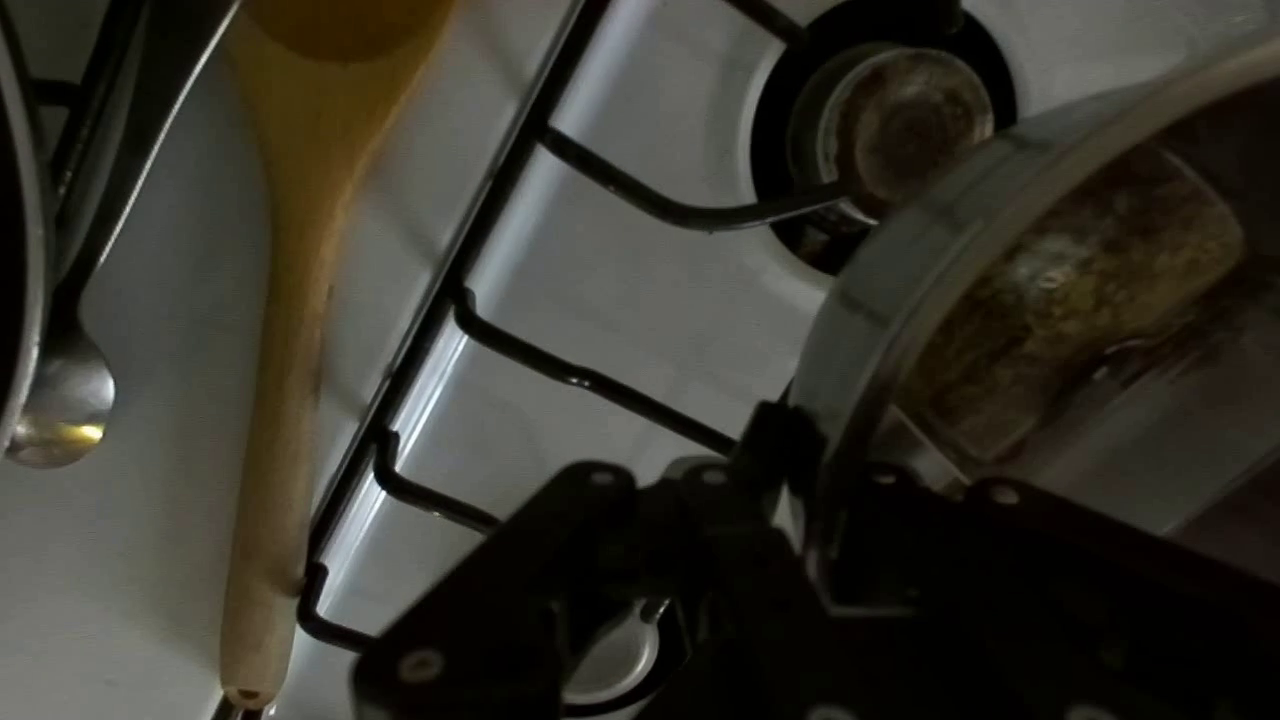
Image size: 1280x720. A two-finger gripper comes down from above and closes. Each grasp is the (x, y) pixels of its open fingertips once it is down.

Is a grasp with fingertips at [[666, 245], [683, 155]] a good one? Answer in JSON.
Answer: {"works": true}

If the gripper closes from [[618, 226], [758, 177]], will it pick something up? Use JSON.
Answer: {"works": false, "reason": "finger_hits_object"}

